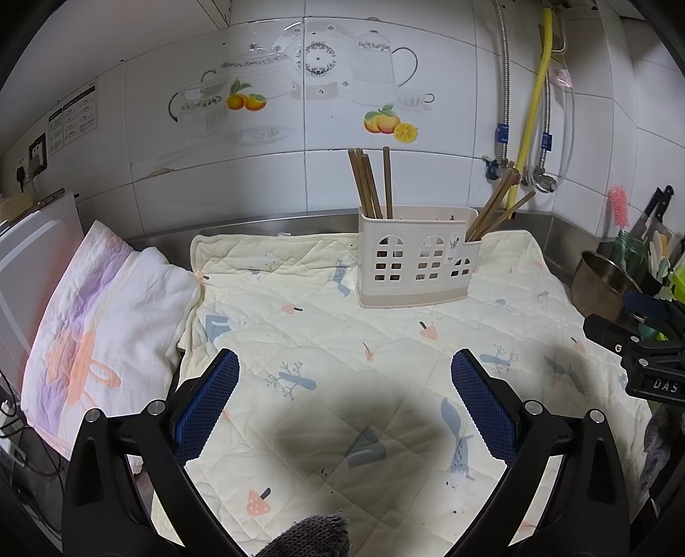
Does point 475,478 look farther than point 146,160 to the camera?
No

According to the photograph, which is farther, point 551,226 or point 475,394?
point 551,226

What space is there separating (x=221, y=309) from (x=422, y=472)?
35.2cm

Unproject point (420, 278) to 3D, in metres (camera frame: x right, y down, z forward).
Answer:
(0.113, 0.002, 0.386)

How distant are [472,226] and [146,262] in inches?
19.57

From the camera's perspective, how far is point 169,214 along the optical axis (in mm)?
398

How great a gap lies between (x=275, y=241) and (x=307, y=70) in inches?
11.54

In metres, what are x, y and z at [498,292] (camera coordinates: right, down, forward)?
(0.286, 0.030, 0.434)

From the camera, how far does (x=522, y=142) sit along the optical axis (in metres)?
0.432

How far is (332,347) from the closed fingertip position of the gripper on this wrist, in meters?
0.212

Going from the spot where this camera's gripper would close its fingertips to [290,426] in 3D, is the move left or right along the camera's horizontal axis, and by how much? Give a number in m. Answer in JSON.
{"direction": "left", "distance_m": 0.055}

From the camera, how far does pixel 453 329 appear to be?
358 millimetres

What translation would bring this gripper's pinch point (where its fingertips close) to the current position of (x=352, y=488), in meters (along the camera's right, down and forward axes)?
(0.007, 0.154, 0.049)

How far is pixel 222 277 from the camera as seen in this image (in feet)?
1.394

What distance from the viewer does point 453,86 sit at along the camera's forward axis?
370mm

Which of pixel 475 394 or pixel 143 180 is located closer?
pixel 475 394

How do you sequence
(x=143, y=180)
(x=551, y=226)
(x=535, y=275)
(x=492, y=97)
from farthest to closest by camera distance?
(x=551, y=226), (x=535, y=275), (x=492, y=97), (x=143, y=180)

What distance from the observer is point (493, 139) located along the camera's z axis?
43.6 centimetres

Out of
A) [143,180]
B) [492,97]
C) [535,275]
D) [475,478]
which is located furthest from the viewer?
[535,275]

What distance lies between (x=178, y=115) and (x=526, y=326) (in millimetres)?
673

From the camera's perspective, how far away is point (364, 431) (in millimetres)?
233

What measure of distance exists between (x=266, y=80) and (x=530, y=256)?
67.2cm

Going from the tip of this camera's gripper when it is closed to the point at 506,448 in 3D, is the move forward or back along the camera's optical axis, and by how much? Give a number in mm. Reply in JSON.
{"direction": "back", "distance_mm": 73}

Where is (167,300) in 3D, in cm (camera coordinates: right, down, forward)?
(-25.8, 3.4, 32.0)

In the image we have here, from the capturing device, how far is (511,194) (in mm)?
499

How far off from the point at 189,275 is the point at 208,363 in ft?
0.521

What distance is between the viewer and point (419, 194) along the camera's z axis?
479mm
